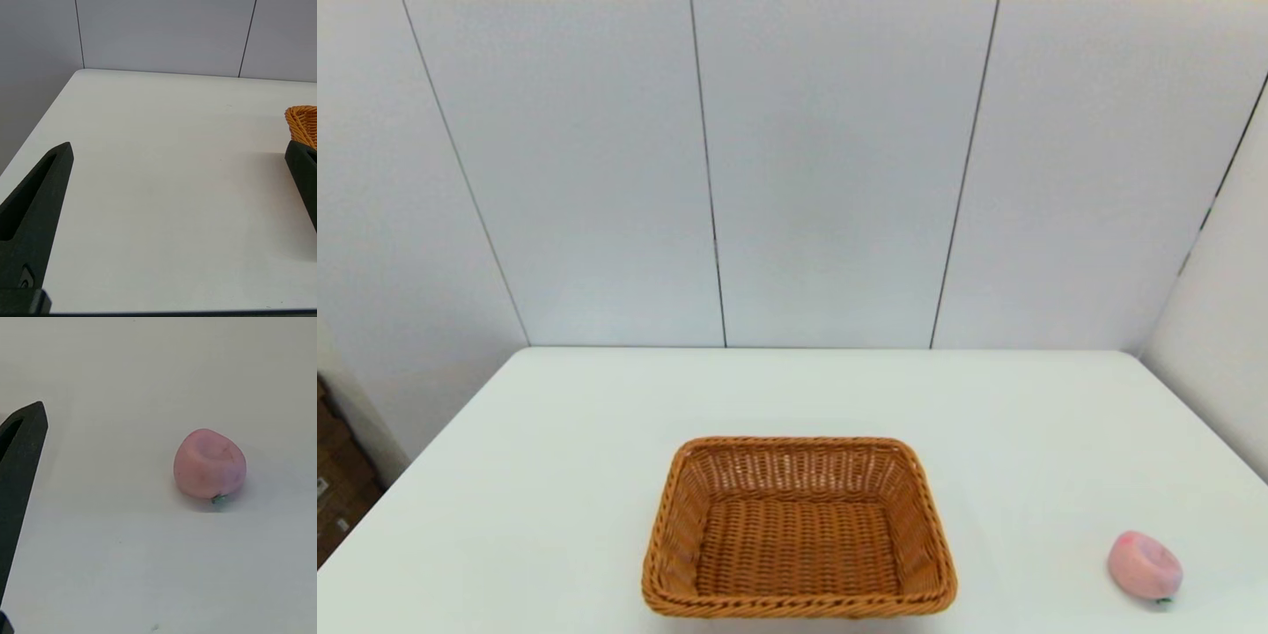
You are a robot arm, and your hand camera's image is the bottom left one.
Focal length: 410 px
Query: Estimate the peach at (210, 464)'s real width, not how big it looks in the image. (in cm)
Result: around 6cm
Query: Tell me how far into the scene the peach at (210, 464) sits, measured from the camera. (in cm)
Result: around 31cm
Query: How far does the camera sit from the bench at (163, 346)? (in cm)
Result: around 58cm
